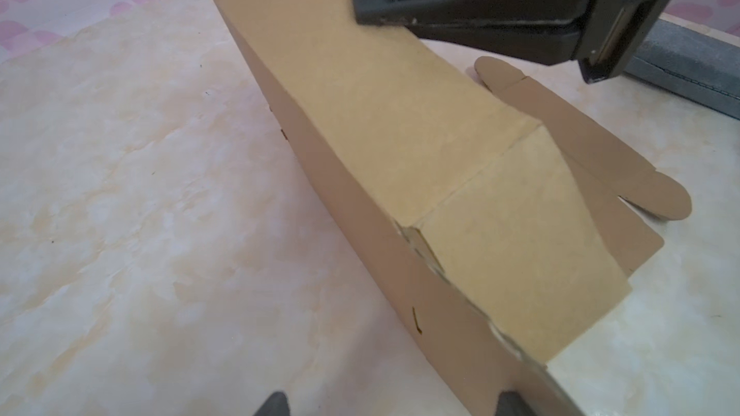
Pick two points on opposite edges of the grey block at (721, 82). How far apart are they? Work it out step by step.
True span ≈ 6.2 cm
Edge pixels: (712, 108), (736, 46)
Apparent span = √((736 − 712)² + (108 − 46)²) = 66 px
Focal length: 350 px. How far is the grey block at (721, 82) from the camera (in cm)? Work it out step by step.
Distance = focal length × true span / apparent span = 350 × 6.2 / 66 = 32.9 cm
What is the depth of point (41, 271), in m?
0.24
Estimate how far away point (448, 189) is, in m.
0.09
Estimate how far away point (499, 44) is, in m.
0.13
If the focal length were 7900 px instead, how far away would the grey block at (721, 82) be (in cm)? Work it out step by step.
Distance = focal length × true span / apparent span = 7900 × 6.2 / 66 = 742.1 cm
